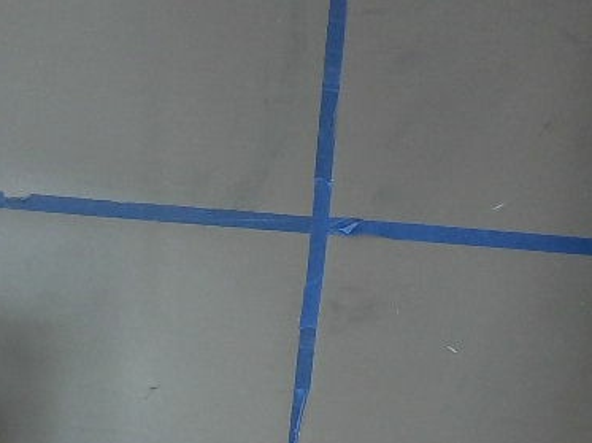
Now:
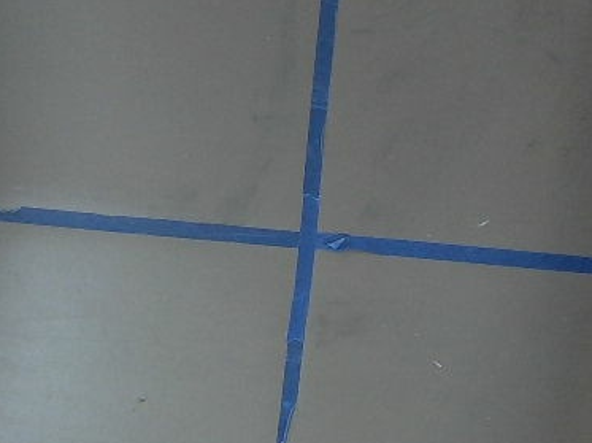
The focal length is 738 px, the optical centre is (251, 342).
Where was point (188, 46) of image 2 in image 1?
[197, 29]
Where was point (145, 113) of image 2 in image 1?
[154, 98]
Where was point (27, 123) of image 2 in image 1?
[36, 109]
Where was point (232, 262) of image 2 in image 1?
[244, 248]
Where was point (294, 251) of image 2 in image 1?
[306, 236]
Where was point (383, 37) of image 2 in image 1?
[395, 17]
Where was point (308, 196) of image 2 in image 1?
[320, 180]
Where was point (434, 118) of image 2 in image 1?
[447, 99]
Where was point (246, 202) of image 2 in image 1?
[258, 187]
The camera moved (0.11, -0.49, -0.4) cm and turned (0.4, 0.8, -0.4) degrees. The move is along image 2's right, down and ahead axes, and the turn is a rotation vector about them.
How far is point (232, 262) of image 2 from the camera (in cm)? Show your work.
In image 1: (244, 248)
Lens distortion: small
Without the rotation = (244, 248) rotated by (-0.4, -0.8, 0.4) degrees = (234, 253)
Parallax in y = 253 − 262 = -9 px, too small to triangulate
Depth ≈ 44.6 cm
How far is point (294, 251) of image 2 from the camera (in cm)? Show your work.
In image 1: (306, 236)
Lens distortion: small
Without the rotation = (306, 236) rotated by (-0.4, -0.8, 0.4) degrees = (296, 242)
Parallax in y = 242 − 251 = -9 px, too small to triangulate
Depth ≈ 44.3 cm
